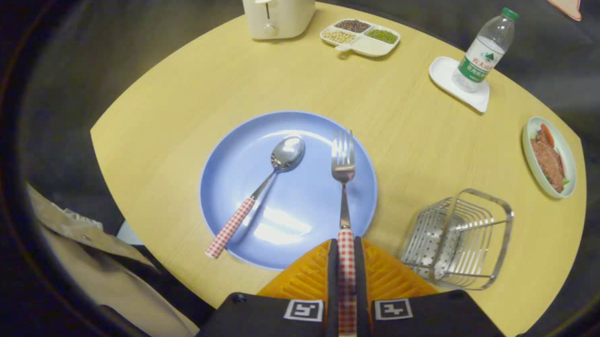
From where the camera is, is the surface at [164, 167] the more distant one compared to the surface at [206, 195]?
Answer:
Yes
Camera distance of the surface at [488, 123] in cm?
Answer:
28 centimetres
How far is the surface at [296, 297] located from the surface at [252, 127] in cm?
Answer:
25 centimetres
